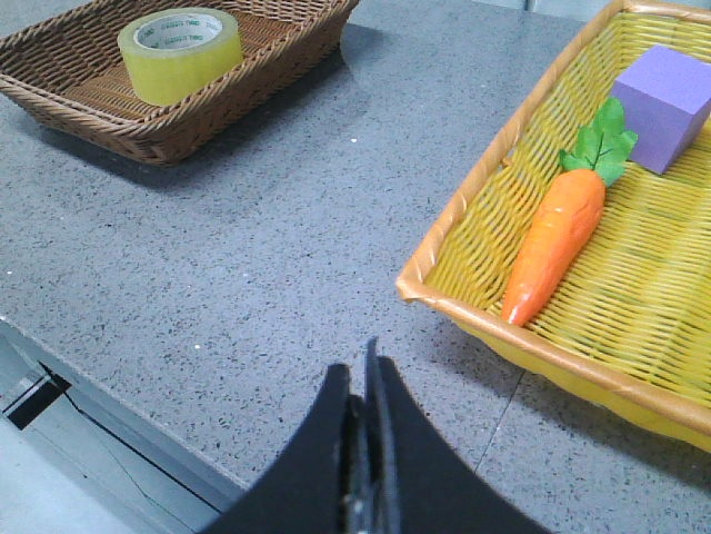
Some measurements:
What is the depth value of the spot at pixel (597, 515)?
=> Its depth is about 0.261 meters.
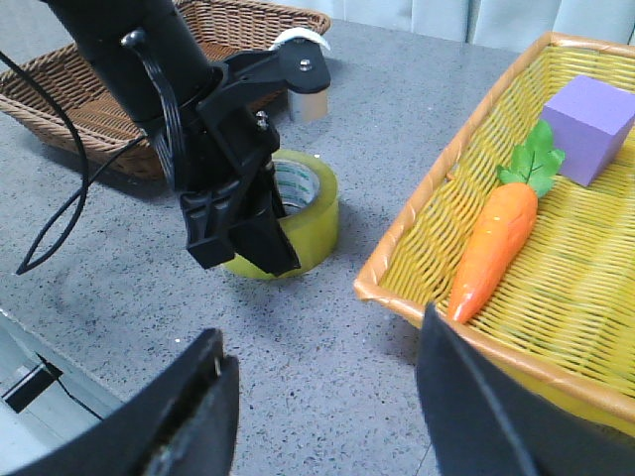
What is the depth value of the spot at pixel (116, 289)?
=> Its depth is about 0.379 meters.
